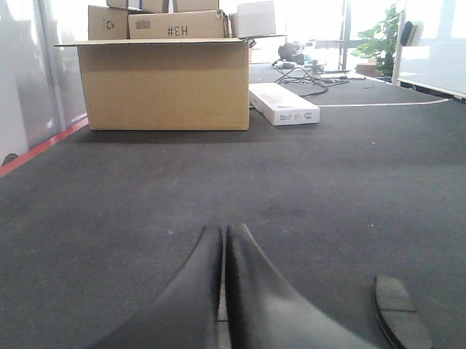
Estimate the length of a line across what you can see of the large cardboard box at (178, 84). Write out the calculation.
Actual size ≈ 45.4 cm
Edge pixels: (83, 86), (247, 84)
Apparent size = √((247 - 83)² + (86 - 84)²) = 164 px
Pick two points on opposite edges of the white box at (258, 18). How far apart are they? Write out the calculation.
Actual size ≈ 10.9 cm
Edge pixels: (231, 22), (275, 16)
Apparent size = √((275 - 231)² + (22 - 16)²) = 44 px
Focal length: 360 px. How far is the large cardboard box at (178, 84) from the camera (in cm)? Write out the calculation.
Distance from the camera = focal length · actual size / apparent size = 360 · 45.4 / 164 = 99.7 cm
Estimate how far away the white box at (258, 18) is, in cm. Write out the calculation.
Distance from the camera = focal length · actual size / apparent size = 360 · 10.9 / 44 = 89.2 cm
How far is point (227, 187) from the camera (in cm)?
63.8
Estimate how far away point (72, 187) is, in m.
0.66
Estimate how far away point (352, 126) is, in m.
1.03
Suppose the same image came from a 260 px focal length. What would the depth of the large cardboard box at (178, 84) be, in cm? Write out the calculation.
Distance from the camera = focal length · actual size / apparent size = 260 · 45.4 / 164 = 72.0 cm
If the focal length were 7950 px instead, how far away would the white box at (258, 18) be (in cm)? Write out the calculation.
Distance from the camera = focal length · actual size / apparent size = 7950 · 10.9 / 44 = 1969.4 cm
